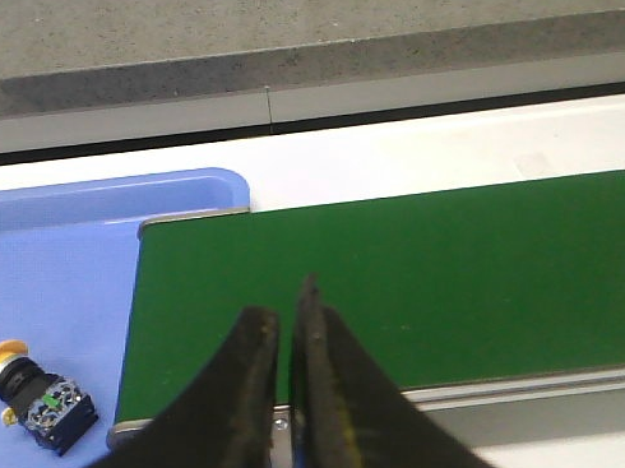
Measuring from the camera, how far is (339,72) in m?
0.571

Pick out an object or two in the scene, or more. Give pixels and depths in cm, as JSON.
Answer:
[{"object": "green belt", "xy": [454, 282], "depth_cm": 38.4}, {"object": "button", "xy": [32, 397], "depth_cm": 38.5}]

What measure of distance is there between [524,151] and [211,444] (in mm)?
549

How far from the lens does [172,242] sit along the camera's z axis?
422 millimetres

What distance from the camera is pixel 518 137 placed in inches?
23.11

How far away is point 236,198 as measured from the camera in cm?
51.0

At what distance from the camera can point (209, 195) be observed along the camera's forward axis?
53.5 cm

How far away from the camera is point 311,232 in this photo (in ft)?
1.385

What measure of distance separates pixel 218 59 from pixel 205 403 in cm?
50.6

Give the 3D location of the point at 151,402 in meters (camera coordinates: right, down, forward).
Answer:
(-0.086, 0.090, 0.338)

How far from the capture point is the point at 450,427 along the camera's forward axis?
373mm

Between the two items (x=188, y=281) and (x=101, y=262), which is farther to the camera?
(x=101, y=262)

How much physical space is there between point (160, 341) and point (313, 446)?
30.0 cm

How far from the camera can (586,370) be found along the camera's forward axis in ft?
1.114

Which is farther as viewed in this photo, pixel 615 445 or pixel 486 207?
pixel 486 207

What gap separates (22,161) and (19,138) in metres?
0.027

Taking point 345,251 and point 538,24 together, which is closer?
point 345,251

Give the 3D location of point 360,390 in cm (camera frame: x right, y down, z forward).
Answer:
(0.6, 2.1, 8.4)
